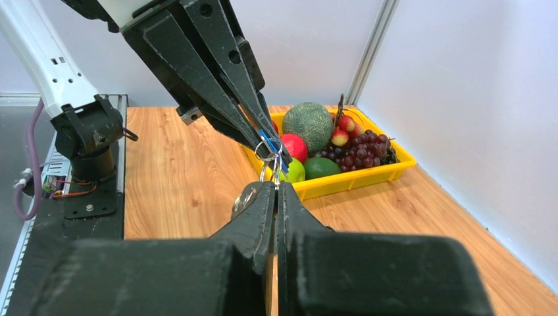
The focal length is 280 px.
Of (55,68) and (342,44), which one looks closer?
(55,68)

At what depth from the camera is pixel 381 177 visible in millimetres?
642

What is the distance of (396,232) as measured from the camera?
1.827 feet

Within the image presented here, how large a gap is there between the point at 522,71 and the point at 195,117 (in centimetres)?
65.2

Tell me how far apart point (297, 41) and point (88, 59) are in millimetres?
536

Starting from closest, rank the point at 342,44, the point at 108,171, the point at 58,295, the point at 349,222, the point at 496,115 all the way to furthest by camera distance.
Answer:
the point at 58,295 → the point at 108,171 → the point at 349,222 → the point at 496,115 → the point at 342,44

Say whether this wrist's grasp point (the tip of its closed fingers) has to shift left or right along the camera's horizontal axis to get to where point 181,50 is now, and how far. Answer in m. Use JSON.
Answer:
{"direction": "left", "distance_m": 0.053}

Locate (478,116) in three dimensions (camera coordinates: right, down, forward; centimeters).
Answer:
(46.0, -9.1, 63.6)

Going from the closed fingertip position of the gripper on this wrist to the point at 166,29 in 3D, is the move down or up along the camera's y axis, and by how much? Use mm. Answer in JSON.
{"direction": "up", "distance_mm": 93}

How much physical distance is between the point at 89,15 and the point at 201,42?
0.167 m

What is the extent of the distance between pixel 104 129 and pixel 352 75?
77.9 centimetres

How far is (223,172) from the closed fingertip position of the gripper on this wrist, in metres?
0.453

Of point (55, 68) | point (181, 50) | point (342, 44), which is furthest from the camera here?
point (342, 44)

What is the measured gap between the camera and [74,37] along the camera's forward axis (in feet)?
2.032

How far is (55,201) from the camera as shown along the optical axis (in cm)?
45.5

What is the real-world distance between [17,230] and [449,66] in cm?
91.2

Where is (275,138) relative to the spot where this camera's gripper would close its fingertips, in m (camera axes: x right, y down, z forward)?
(0.005, -0.030, 0.046)

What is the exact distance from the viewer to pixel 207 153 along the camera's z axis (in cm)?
62.8

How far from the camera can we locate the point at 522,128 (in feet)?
1.837

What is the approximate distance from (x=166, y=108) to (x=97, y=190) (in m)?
0.315

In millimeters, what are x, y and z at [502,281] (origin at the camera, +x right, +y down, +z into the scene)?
(414, 229, 512)

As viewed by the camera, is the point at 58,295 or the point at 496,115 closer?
the point at 58,295

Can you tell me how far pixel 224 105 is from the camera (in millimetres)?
190

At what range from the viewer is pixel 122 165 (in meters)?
0.545

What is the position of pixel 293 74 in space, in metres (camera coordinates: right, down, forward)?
(0.052, -0.254, 0.870)

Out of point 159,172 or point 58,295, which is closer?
point 58,295

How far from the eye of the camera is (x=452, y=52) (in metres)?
0.678
